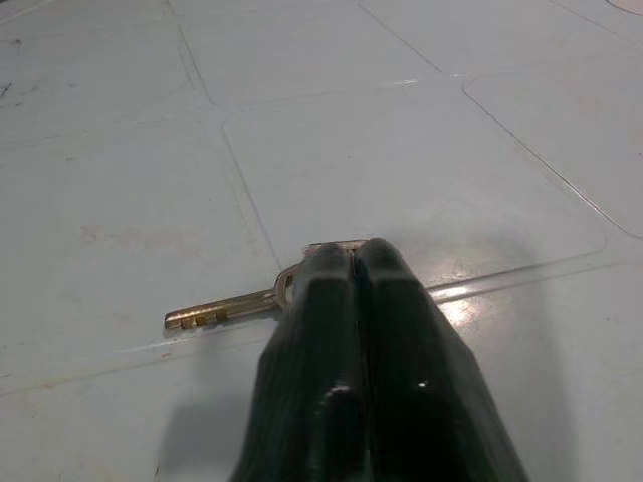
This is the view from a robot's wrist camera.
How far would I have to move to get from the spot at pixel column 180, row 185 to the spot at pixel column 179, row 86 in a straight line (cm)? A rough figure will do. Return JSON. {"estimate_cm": 7}
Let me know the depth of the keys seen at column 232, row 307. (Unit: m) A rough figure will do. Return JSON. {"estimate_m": 0.12}
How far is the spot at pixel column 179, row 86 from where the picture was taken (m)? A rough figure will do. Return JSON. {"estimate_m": 0.20}
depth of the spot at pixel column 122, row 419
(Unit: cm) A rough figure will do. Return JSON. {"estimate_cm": 10}
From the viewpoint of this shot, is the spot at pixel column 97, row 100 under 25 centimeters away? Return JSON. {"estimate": true}
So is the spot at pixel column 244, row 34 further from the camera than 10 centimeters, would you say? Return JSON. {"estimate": true}
